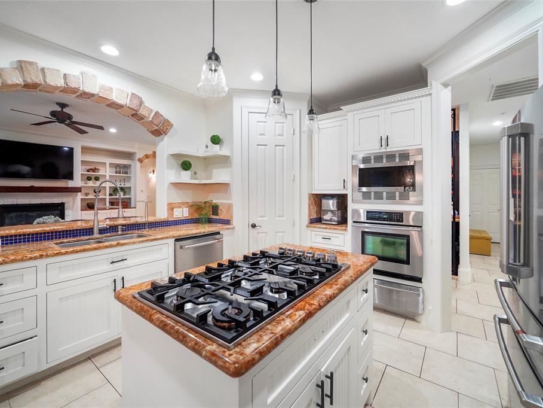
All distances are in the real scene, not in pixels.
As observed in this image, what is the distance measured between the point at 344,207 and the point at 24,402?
3610mm

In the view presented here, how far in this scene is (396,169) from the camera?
265 centimetres

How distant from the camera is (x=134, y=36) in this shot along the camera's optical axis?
2181 millimetres

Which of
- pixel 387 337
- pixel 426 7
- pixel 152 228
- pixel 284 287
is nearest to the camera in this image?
pixel 284 287

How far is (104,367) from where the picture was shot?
2.03m

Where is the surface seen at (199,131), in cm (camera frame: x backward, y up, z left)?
(-361, 105, 103)

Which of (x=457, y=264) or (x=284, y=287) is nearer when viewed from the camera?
(x=284, y=287)

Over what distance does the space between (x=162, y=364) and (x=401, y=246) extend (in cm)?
251

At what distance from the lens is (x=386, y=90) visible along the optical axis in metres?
3.27

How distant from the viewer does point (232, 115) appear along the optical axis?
3272mm

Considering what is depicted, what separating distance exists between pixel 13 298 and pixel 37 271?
0.64 feet

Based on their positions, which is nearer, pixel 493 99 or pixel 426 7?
pixel 426 7

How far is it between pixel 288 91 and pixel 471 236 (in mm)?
5147

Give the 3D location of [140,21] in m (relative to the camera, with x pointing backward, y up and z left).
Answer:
(-1.99, 1.45, 1.04)

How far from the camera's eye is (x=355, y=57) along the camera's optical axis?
2.50 meters

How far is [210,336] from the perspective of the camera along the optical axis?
0.73m

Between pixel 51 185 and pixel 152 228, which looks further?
pixel 51 185

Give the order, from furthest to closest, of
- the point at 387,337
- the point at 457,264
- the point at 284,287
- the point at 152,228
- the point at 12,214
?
the point at 12,214 → the point at 457,264 → the point at 152,228 → the point at 387,337 → the point at 284,287

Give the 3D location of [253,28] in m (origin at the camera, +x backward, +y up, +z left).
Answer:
(-2.05, 1.46, 0.14)

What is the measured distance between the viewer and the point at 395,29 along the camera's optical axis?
2.05 metres

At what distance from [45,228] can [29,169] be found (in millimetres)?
4502

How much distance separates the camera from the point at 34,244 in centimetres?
218

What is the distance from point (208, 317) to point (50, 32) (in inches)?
108
